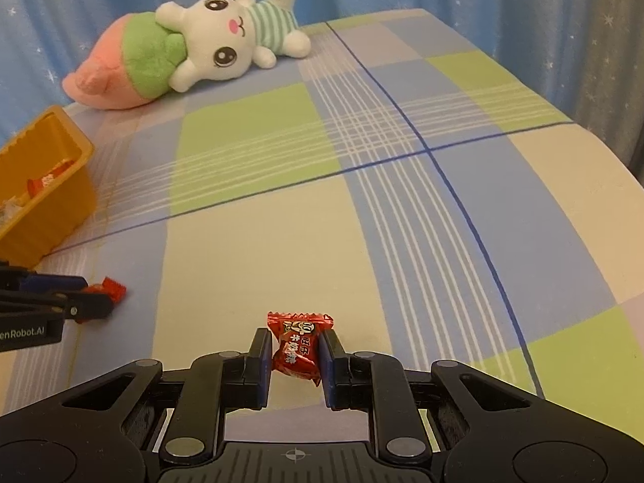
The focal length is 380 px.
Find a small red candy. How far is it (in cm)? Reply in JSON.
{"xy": [297, 332], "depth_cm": 14.8}
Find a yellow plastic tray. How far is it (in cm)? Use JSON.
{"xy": [53, 139], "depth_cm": 39.9}
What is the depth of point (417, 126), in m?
0.310
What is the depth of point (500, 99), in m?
0.313
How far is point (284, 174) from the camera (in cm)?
30.6
